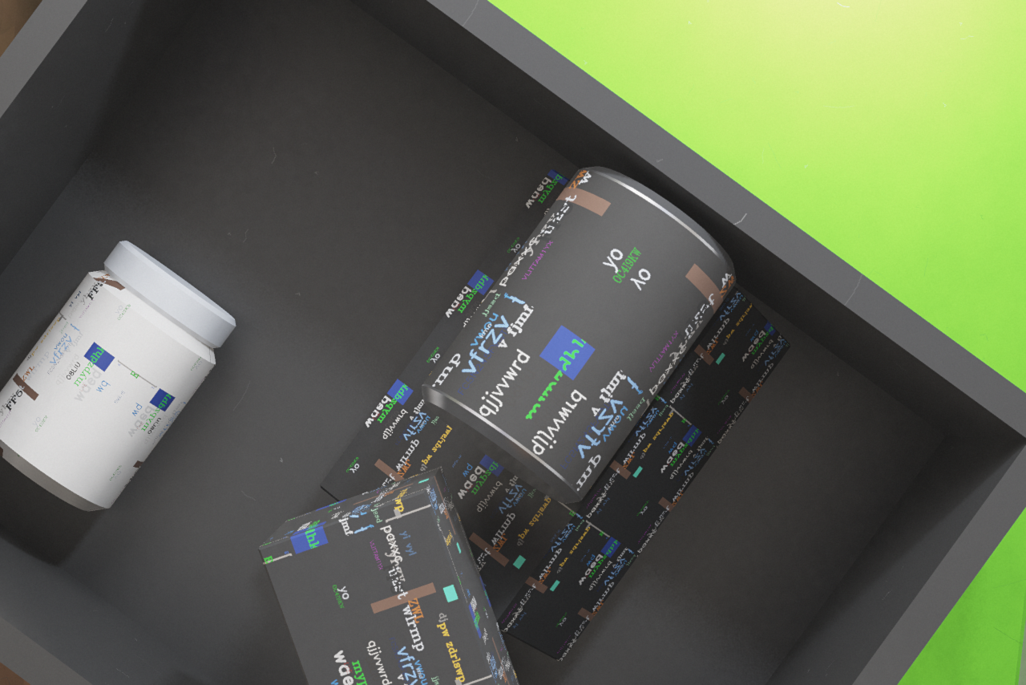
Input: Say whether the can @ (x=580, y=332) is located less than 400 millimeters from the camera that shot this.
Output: no
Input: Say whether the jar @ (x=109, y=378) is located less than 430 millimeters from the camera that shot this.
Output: no
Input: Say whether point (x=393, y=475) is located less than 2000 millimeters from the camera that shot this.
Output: yes
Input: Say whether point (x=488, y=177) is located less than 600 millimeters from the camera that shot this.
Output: no
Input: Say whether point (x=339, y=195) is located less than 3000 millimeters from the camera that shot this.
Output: yes
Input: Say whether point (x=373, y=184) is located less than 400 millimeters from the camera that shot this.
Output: no
